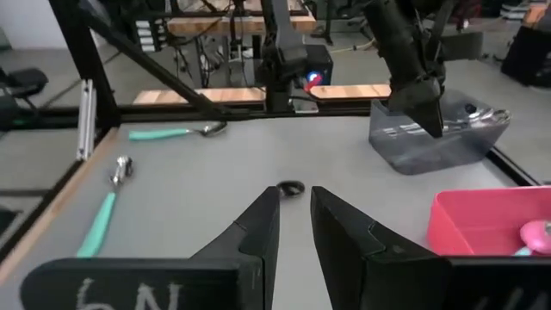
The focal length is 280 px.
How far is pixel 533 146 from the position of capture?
6.304 feet

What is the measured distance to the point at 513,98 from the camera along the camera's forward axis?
2.54 metres

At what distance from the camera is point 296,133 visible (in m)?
0.56

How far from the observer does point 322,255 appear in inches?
3.61

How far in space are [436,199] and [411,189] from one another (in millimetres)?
113

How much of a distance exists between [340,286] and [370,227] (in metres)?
0.02

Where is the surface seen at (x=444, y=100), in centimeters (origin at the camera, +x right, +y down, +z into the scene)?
(35.1, -10.6, 57.0)

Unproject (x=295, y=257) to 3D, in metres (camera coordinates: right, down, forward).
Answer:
(0.026, 0.129, 0.339)

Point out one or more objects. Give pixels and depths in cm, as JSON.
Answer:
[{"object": "black spoon", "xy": [292, 189], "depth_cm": 42.8}]

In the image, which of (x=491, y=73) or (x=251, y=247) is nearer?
(x=251, y=247)

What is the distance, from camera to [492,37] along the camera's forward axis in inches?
151.57

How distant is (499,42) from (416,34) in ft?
14.90

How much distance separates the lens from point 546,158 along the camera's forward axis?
1822 mm

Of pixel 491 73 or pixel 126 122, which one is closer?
pixel 126 122

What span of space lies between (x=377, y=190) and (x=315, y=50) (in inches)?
75.01

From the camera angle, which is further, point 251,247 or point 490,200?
point 490,200

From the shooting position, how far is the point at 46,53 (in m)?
3.87

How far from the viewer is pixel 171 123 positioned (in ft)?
1.98
